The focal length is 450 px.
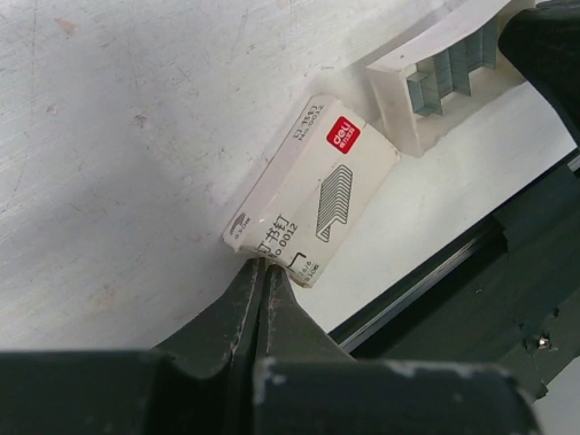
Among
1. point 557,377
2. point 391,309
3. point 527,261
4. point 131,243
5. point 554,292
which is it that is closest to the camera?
point 131,243

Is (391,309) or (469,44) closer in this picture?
(469,44)

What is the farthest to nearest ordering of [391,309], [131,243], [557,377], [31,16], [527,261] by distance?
[557,377], [527,261], [391,309], [131,243], [31,16]

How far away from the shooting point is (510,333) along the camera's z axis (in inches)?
9.69

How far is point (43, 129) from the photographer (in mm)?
107

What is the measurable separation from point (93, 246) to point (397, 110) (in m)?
0.097

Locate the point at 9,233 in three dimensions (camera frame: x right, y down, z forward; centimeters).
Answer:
(-7.0, 0.4, 11.1)

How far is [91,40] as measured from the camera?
0.348ft

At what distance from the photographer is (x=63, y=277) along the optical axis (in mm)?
121

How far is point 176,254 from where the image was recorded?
0.135 metres

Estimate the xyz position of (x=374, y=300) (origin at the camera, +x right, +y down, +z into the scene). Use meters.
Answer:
(0.036, 0.035, 0.191)

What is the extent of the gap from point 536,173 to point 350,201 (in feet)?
0.401

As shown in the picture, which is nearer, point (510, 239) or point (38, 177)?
point (38, 177)

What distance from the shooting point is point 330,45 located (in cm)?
13.7

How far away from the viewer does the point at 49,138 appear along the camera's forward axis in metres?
0.108

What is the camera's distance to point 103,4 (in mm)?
105

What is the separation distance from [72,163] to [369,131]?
0.082m

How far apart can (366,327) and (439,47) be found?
0.390 feet

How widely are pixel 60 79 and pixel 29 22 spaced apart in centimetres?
1.3

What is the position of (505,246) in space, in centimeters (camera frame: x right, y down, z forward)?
(10.7, 1.4, 22.4)

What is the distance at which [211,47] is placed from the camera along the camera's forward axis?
12.0cm

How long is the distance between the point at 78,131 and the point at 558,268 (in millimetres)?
249

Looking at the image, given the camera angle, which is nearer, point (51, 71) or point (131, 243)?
point (51, 71)
